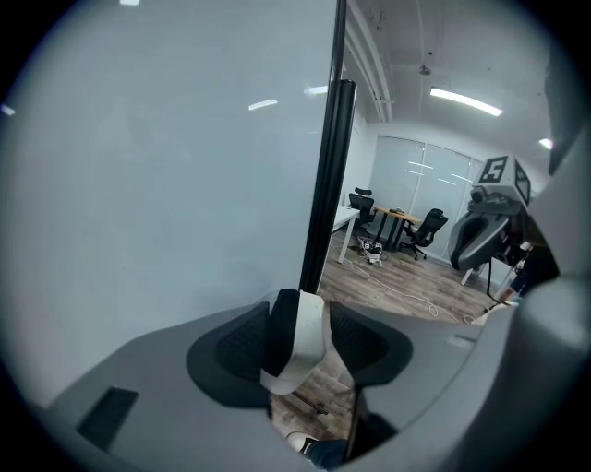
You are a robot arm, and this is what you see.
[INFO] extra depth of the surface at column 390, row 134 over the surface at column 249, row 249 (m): 2.4
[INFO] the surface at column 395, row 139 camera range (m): 2.5
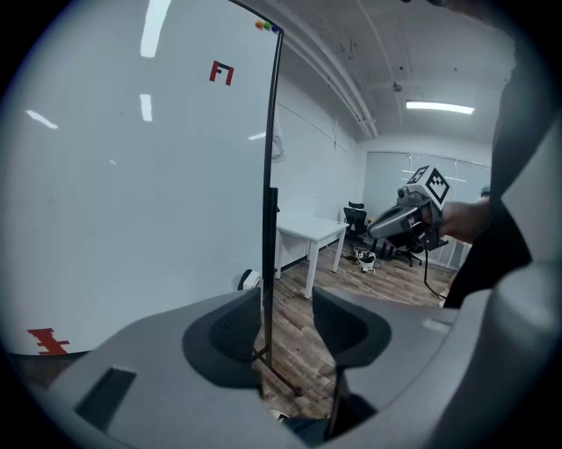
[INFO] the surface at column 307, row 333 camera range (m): 1.0
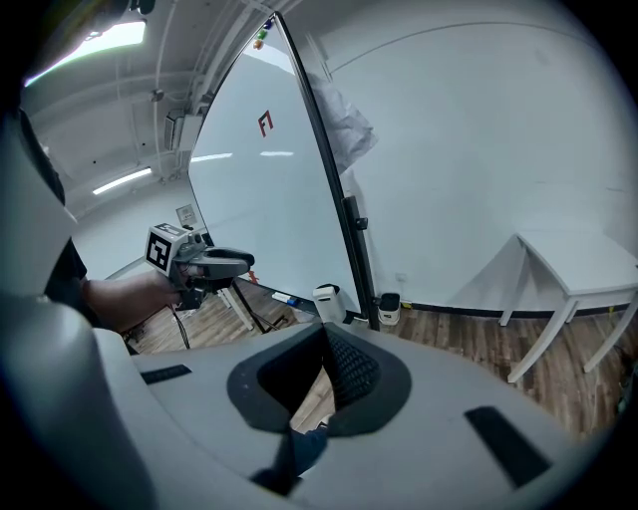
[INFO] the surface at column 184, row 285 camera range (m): 0.2
